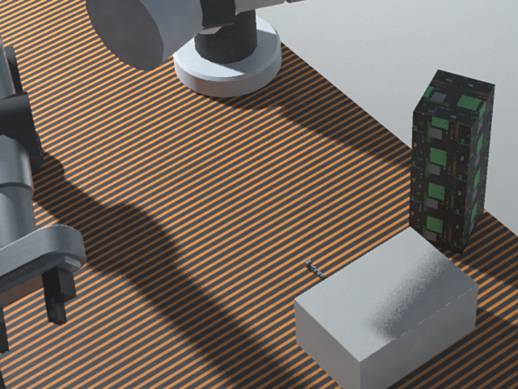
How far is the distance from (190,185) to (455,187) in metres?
0.345

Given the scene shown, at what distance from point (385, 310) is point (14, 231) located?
42.3cm

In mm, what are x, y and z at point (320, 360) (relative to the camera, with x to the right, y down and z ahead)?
(66, 178, 1517)

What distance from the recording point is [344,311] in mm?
1479

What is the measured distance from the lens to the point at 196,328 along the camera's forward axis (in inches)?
61.85

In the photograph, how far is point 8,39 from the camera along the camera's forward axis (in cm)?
194.3

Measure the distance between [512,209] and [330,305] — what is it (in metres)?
0.832

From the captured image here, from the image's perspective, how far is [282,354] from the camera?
1.540m

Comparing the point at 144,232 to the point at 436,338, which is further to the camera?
the point at 144,232

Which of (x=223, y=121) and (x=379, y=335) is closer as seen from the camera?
(x=379, y=335)

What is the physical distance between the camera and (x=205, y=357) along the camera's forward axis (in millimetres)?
1542

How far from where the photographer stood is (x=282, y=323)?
1.569 metres

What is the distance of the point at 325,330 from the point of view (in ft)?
4.808

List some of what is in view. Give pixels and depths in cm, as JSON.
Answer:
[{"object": "box", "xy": [386, 313], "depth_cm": 147.5}]

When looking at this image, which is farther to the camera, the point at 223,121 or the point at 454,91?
the point at 223,121

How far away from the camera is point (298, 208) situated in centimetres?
169.1

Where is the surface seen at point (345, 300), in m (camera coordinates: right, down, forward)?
(0.091, 0.111, 1.490)

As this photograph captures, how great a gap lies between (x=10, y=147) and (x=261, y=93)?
23.42 inches
